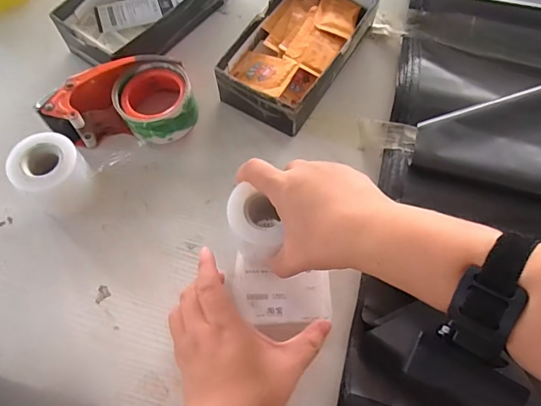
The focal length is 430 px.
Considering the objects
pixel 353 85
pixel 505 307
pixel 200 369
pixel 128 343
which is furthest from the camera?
pixel 353 85

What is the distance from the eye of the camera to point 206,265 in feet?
1.26

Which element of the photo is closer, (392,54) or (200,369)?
(200,369)

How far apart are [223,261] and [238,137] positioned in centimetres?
15.0

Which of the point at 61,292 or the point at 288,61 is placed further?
the point at 288,61

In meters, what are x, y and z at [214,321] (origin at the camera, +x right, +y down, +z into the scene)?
(-0.044, 0.095, 0.349)

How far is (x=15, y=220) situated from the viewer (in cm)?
45.5

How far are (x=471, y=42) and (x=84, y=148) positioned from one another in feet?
1.60

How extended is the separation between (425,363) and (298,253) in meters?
0.12

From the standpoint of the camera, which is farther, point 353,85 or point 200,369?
point 353,85

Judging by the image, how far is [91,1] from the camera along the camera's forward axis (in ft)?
1.74

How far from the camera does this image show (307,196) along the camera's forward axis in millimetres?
323

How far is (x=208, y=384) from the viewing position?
1.072ft

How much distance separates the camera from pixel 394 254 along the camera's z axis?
0.28 metres

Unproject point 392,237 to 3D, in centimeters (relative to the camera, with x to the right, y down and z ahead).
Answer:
(8.1, 2.3, 27.9)

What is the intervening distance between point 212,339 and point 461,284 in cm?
19.2

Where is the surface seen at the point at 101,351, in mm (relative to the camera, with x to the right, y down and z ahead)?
(-152, 134, 399)

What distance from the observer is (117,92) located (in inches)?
18.25

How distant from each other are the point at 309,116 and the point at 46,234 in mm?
315

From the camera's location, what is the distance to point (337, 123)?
0.51m

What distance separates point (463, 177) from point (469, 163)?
1.7 centimetres

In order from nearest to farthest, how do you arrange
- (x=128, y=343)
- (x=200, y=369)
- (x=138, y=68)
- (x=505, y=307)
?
(x=505, y=307) < (x=200, y=369) < (x=128, y=343) < (x=138, y=68)

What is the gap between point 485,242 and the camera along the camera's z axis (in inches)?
10.11
